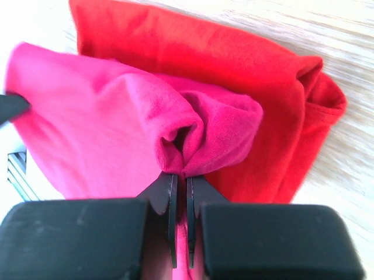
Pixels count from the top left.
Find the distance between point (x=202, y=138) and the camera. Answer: Around 116 millimetres
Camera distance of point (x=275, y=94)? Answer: Around 141 millimetres
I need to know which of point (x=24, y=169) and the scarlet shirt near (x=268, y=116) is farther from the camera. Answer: Point (x=24, y=169)
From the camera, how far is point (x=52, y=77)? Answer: Around 183 millimetres
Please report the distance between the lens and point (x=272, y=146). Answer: Around 146 millimetres
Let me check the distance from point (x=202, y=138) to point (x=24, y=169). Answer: Around 519 millimetres
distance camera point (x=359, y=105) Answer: Around 137 millimetres
